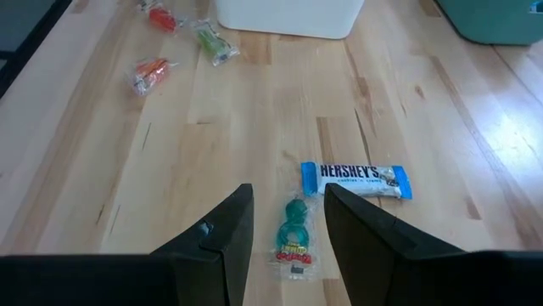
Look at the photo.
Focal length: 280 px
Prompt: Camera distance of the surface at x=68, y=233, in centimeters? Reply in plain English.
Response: It's roughly 20.7 centimeters from the lens.

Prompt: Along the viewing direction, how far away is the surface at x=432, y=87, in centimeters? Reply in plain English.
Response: 32.6 centimeters or so.

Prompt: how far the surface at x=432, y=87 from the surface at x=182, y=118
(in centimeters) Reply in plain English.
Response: That's roughly 28.7 centimeters.

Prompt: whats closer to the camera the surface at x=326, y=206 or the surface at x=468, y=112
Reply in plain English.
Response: Closer: the surface at x=326, y=206

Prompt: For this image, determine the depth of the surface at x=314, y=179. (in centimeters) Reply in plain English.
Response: Around 23.8 centimeters.

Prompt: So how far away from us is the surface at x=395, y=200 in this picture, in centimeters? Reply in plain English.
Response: It's about 24.0 centimeters away.

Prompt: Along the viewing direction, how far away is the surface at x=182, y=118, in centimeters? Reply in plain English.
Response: I'd estimate 27.5 centimeters.

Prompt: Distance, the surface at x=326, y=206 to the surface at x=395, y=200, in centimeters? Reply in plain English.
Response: My estimate is 16.2 centimeters.

